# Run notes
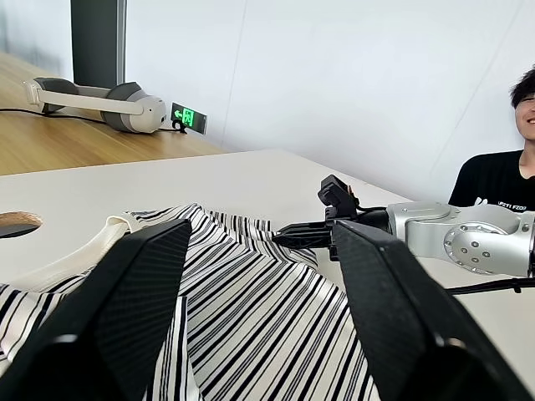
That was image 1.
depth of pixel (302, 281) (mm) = 284
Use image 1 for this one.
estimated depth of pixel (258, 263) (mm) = 291
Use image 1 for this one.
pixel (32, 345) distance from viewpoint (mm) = 45
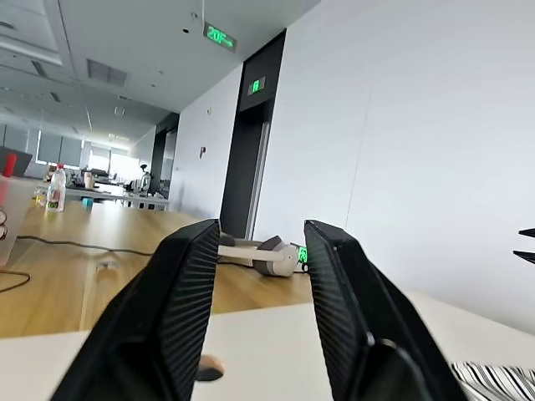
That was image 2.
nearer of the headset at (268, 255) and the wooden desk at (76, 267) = wooden desk
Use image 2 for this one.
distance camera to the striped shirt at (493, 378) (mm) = 356
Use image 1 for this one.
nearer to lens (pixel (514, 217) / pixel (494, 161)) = pixel (514, 217)
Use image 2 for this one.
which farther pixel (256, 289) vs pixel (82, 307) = pixel (256, 289)
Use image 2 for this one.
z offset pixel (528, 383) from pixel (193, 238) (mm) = 279
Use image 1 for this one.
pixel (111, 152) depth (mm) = 482
